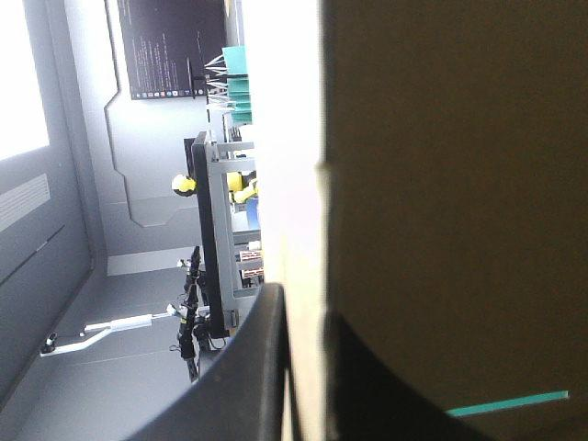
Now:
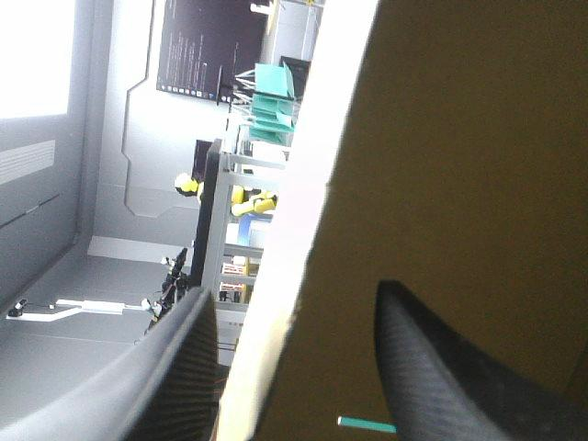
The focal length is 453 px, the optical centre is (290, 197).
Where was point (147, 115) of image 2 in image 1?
[129, 127]
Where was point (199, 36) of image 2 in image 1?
[161, 35]
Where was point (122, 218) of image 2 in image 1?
[131, 233]
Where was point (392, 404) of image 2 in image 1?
on the gripper
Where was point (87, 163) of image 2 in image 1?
[84, 189]
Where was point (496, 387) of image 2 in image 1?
on the gripper
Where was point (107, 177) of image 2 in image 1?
[106, 198]
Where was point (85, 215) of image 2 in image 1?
[95, 239]
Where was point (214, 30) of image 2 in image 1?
[174, 26]
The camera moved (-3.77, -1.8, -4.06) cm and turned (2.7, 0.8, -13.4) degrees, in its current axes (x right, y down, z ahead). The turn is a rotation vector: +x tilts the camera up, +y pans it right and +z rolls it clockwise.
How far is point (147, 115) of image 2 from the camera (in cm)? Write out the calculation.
In image 1: (129, 127)
Lens distortion: small
With the camera's turn undone = (129, 127) rotated by (-2.7, -0.8, 13.4) degrees = (141, 112)
Shift in x = 141 - 147 = -6 px, too small to triangulate
Estimated depth: about 454.2 cm
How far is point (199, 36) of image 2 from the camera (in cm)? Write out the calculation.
In image 1: (161, 35)
Lens distortion: small
With the camera's turn undone = (161, 35) rotated by (-2.7, -0.8, 13.4) degrees = (195, 32)
Shift in x = 195 - 199 = -4 px, too small to triangulate
Estimated depth: about 429.6 cm
